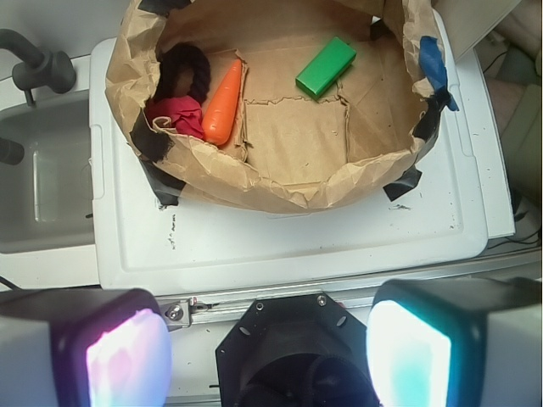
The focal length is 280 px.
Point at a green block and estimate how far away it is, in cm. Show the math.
Position in the image: (327, 67)
Endpoints: (304, 91), (349, 44)
Apparent span = √((349 - 304)² + (91 - 44)²) = 65 px
Real span ≈ 6.7 cm
Distance from the camera = focal length × real span / apparent span = 280 × 6.7 / 65 = 28.9 cm
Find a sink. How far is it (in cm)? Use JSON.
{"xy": [42, 187], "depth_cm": 34.0}
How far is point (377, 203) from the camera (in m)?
0.28
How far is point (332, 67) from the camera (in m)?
0.28
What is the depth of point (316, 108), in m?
0.29
